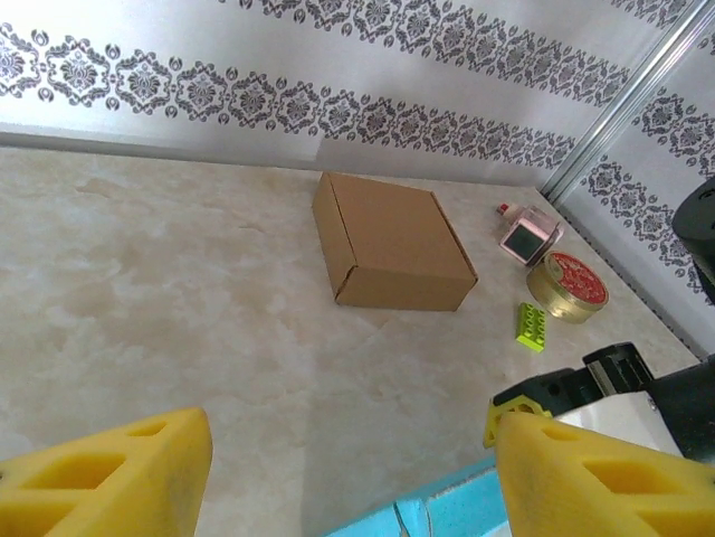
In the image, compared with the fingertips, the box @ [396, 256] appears higher.
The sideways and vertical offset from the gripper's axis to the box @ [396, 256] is 1.7 inches to the right and 4.3 inches down.
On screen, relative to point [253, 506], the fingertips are higher.
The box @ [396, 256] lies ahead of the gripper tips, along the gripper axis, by 13.4 inches.
